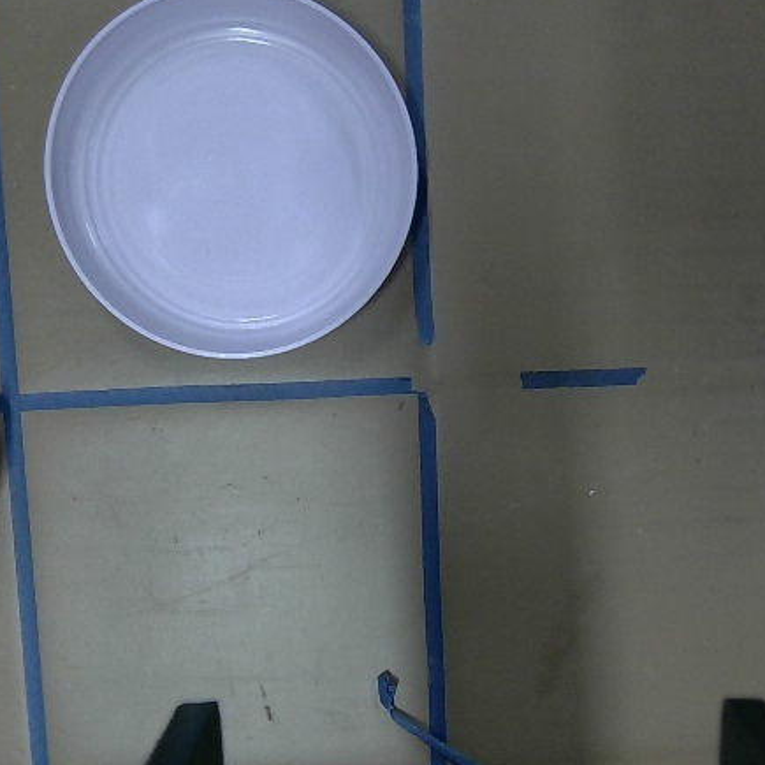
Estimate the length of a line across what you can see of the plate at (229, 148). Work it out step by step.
Physical span ~ 20.0 cm
Opposite edges: (46, 174), (415, 174)
Span in the image = 415 - 46 = 369 px
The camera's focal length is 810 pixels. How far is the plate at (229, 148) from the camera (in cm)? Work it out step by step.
Distance = focal length * physical span / span in the image = 810 * 20.0 / 369 = 43.9 cm
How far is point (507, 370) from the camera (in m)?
0.478
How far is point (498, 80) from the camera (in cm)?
46.1
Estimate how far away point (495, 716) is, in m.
0.498
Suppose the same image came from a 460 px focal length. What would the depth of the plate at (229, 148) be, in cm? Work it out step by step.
Distance = focal length * physical span / span in the image = 460 * 20.0 / 369 = 24.9 cm
